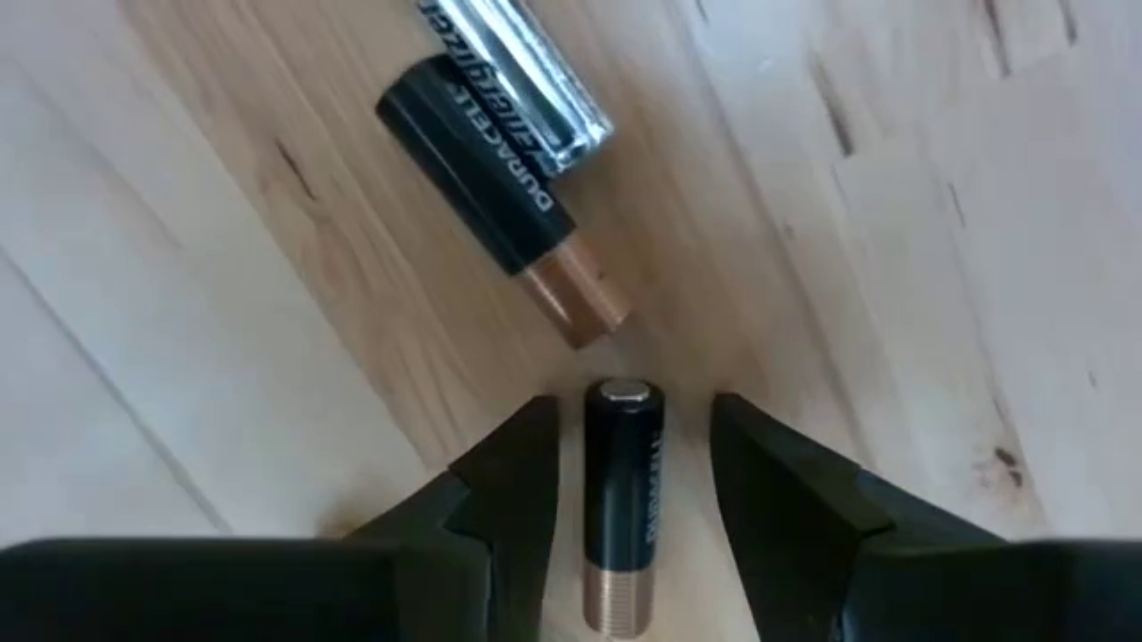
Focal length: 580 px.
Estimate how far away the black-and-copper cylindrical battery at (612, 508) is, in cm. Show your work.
Physical size ≈ 1.2 cm
Edge pixels: (585, 508), (659, 509)
Size in the image = sqrt((659 - 585)^2 + (509 - 508)^2) = 74 px
Distance = focal length * physical size / size in the image = 580 * 1.2 / 74 = 9.4 cm
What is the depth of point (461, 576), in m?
0.05
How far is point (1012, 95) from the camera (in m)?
0.08
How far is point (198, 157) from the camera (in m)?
0.08
